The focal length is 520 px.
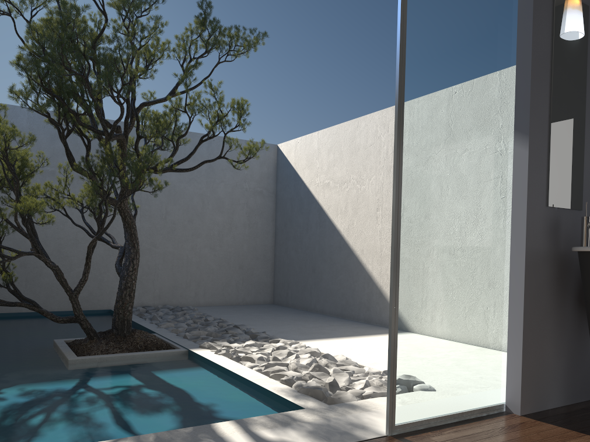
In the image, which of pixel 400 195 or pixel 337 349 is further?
pixel 337 349

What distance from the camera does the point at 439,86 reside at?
2776mm

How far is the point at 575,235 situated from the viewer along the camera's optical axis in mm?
3197

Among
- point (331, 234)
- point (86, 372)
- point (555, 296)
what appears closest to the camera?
point (555, 296)

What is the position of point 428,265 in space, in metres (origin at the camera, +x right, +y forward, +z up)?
(0.70, 2.70, -0.23)

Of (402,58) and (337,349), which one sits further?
(337,349)

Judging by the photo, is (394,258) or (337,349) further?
(337,349)

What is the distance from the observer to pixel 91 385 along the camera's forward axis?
3.48m

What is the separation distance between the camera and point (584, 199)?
3.26 m

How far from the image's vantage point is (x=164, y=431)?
249cm

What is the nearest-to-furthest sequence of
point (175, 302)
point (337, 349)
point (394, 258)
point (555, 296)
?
point (394, 258) < point (555, 296) < point (337, 349) < point (175, 302)

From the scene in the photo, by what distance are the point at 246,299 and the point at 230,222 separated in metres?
1.32

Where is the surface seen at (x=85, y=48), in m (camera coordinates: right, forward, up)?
(-1.42, 3.59, 1.16)

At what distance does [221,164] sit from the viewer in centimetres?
846

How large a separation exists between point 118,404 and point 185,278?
503 cm

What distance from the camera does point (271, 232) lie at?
889cm

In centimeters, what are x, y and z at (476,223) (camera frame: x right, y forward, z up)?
(102, 290, -1)

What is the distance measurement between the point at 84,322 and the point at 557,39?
164 inches

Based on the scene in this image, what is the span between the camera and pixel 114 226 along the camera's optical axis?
7544 millimetres

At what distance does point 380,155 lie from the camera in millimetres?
6672

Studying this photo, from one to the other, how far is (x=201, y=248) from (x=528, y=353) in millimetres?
6014

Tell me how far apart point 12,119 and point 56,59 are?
379 cm

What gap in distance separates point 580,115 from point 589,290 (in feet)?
3.70
